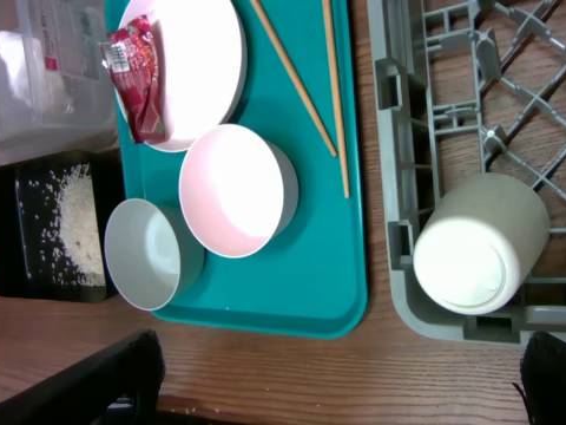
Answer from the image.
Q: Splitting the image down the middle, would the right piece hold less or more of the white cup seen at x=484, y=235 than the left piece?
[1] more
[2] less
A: [1] more
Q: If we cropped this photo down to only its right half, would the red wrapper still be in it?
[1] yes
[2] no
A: [2] no
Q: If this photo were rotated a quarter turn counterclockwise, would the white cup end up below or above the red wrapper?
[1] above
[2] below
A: [1] above
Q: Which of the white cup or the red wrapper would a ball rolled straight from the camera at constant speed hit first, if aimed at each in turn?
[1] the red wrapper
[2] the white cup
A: [2] the white cup
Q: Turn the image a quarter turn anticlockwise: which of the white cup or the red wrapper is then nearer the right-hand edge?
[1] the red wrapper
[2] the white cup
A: [2] the white cup
